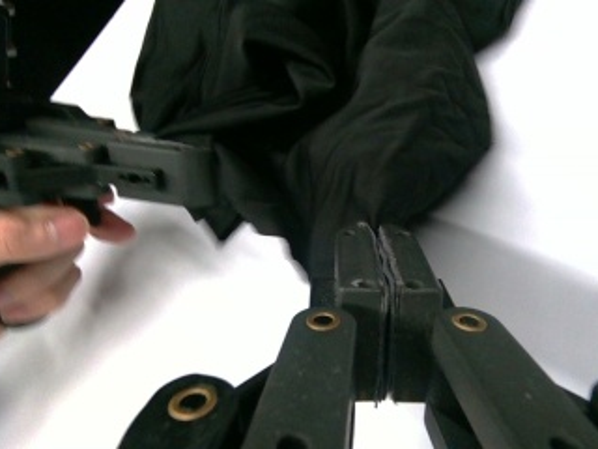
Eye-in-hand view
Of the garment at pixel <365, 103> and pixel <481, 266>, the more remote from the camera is the garment at pixel <365, 103>.
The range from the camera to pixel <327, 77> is 188 millimetres.
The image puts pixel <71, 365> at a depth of 247 millimetres.
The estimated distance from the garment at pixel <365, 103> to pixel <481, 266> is 76 millimetres.
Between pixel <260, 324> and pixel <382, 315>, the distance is 114 millimetres.
